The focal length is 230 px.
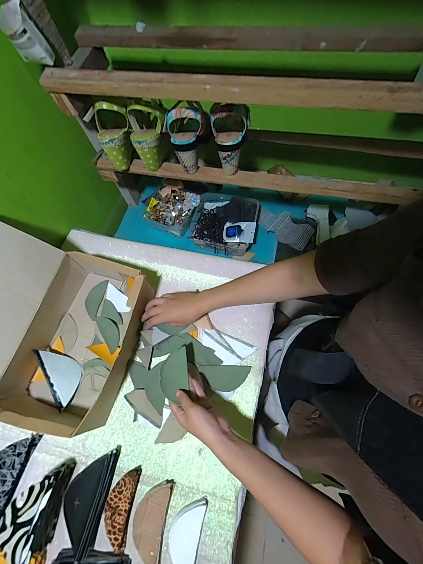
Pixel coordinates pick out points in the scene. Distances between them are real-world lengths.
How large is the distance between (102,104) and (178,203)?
327 mm

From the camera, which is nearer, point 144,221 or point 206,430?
point 206,430

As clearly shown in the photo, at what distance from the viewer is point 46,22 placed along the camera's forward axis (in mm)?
454

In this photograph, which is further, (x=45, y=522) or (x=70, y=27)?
(x=70, y=27)

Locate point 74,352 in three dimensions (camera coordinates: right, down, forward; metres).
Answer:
(-0.322, 0.166, 0.553)

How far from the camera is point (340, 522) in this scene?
0.281m

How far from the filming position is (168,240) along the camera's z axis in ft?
2.614

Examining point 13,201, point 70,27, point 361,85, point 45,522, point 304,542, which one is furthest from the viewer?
point 70,27

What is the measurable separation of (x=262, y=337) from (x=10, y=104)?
28.41 inches

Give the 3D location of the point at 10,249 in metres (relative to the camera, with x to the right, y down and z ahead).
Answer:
(-0.401, -0.065, 0.469)

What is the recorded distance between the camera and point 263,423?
1.836 feet

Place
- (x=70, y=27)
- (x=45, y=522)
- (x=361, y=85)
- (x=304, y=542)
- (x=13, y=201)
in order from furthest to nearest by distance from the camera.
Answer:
(x=70, y=27) > (x=13, y=201) > (x=45, y=522) > (x=361, y=85) > (x=304, y=542)

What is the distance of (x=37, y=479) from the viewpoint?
0.462m

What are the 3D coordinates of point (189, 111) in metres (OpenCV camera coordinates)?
(-0.044, -0.342, 0.469)

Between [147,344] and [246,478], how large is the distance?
1.040 ft

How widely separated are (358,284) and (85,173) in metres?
0.735

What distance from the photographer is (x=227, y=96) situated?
1.308 ft

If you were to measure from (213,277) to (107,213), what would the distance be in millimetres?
486

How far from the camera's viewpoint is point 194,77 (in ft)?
1.351

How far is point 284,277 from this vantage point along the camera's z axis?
393 mm

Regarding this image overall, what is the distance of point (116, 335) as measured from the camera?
55.3 cm

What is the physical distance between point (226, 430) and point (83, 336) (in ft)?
1.303
